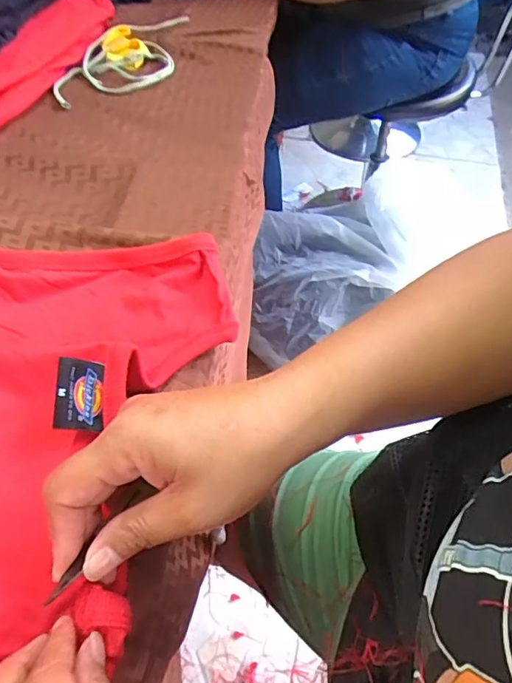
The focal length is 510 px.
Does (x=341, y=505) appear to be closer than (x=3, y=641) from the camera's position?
No

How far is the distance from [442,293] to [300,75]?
2.792 ft

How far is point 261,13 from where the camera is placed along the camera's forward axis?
805mm

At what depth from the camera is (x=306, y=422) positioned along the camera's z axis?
226 millimetres

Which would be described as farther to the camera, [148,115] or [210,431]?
[148,115]

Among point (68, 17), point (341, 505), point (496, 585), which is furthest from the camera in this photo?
point (68, 17)

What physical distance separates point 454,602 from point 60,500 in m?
0.175

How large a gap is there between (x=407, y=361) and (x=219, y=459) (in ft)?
0.336

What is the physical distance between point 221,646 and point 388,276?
71.7 cm

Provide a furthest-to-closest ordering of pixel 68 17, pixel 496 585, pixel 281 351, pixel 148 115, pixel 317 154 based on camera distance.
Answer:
pixel 317 154 > pixel 281 351 > pixel 68 17 > pixel 148 115 > pixel 496 585

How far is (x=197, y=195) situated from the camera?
1.499 ft

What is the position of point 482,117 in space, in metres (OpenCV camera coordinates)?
(0.887, -0.878, 2.009)

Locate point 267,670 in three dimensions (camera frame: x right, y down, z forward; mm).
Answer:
(18, 524, 795)

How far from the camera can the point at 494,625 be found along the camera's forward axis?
199 millimetres

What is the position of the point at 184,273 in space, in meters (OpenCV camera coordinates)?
(-0.051, -0.048, 0.361)

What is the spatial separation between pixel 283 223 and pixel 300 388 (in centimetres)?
86.3

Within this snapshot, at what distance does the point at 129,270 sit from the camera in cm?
37.6

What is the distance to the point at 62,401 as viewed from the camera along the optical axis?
0.276 m

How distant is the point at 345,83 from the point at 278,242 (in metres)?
0.326

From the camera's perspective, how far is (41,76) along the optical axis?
0.599 meters

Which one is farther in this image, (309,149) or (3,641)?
(309,149)

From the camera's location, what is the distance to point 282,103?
3.346 feet

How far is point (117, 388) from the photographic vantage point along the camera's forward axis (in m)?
0.290
